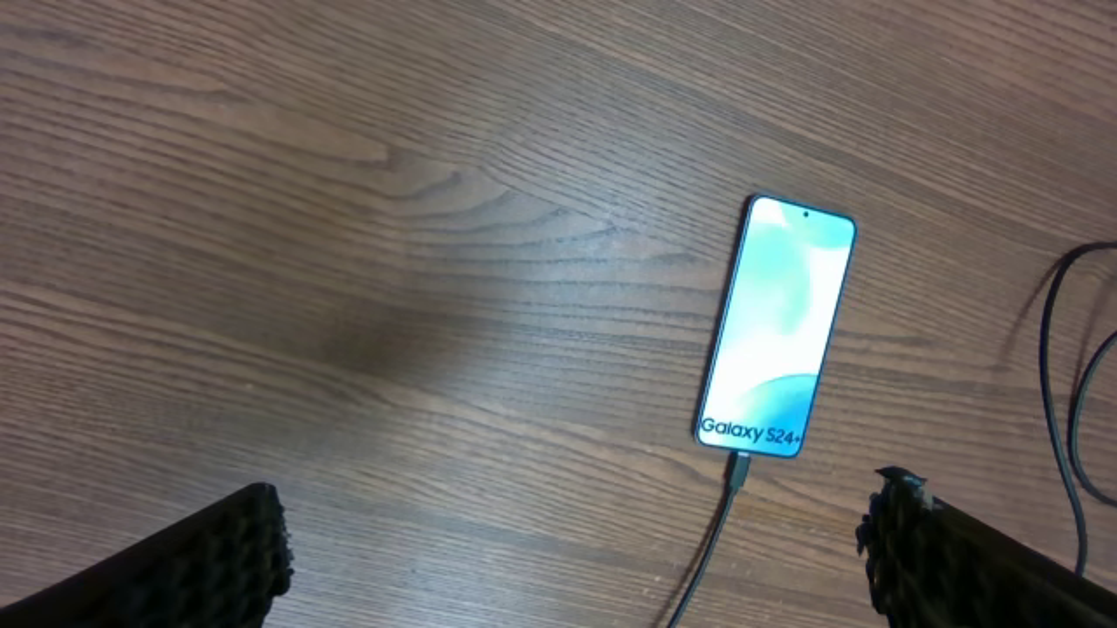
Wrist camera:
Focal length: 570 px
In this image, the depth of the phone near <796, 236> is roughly 13.4 inches.
